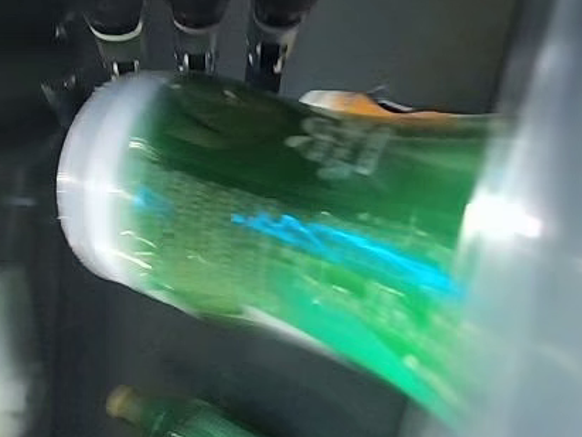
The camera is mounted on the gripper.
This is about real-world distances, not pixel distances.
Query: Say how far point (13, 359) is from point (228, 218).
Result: About 4.5 cm.
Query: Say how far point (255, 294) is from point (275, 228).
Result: About 1.0 cm.
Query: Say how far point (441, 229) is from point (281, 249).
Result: About 2.3 cm.
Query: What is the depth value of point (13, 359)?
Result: It's 6.9 cm away.
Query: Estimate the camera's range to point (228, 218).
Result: 6.2 cm, roughly.
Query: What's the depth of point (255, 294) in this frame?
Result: The camera is 6.2 cm from point (255, 294).
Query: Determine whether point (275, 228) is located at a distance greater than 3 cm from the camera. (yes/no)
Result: yes
